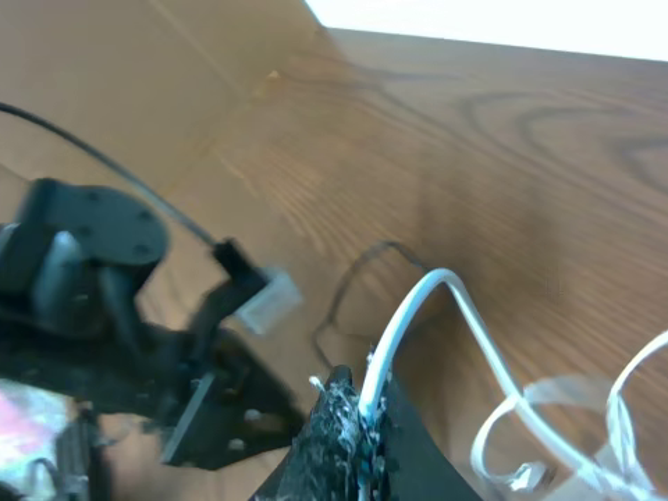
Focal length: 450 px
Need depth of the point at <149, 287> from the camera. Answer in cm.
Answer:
Maybe 75.6 centimetres.
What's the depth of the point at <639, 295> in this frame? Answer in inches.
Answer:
The depth is 12.4 inches.
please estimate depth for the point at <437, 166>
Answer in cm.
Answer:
It's about 50.9 centimetres away.
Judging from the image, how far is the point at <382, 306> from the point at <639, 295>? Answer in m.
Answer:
Somewhere around 0.220 metres.
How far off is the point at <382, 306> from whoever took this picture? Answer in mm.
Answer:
The point at <382, 306> sits about 450 millimetres away.
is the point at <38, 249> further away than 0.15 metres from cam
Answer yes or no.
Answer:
Yes.
